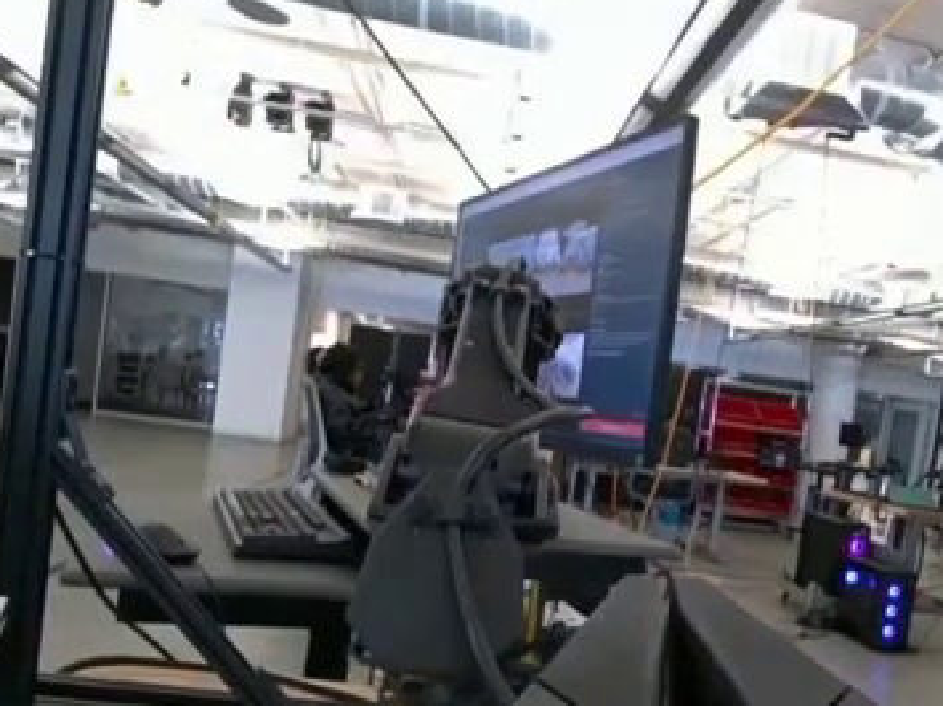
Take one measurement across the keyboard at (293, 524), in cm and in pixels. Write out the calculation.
Real span ≈ 16.2 cm
Endpoints: (219, 524), (338, 524)
Apparent span = 338 − 219 = 119 px
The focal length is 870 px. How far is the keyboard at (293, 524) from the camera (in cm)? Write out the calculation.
Distance = focal length × real span ÷ apparent span = 870 × 16.2 ÷ 119 = 118.4 cm
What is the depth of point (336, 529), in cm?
121.9
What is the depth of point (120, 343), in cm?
522.4
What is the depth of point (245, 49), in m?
5.053
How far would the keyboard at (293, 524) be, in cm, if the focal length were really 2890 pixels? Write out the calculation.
Distance = focal length × real span ÷ apparent span = 2890 × 16.2 ÷ 119 = 393.4 cm
